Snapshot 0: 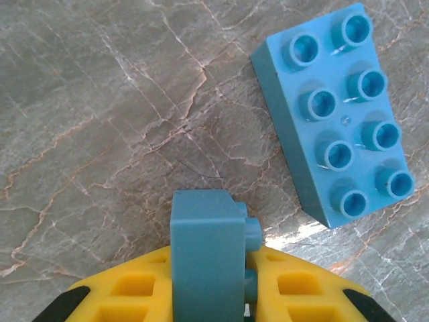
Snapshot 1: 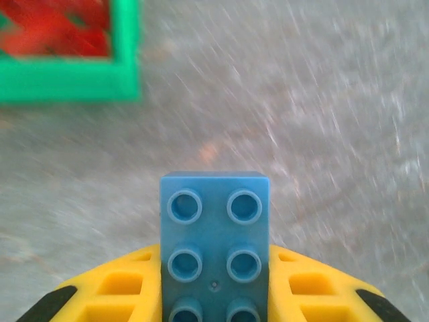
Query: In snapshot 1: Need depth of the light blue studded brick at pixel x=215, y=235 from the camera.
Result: 72 millimetres
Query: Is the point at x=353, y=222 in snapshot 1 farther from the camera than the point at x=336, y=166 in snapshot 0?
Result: yes
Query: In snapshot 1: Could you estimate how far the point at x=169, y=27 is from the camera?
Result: 242 millimetres
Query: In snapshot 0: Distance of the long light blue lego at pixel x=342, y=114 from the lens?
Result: 80 millimetres
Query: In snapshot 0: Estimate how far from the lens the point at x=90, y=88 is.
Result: 90 millimetres
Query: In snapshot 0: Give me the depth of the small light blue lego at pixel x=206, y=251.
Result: 69 millimetres
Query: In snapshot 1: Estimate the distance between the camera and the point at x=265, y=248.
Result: 72 millimetres
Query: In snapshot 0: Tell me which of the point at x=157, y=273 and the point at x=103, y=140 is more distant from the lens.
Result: the point at x=103, y=140
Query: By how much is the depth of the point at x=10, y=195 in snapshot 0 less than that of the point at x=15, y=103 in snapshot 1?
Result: 115 millimetres
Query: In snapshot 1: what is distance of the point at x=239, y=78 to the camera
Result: 245 millimetres
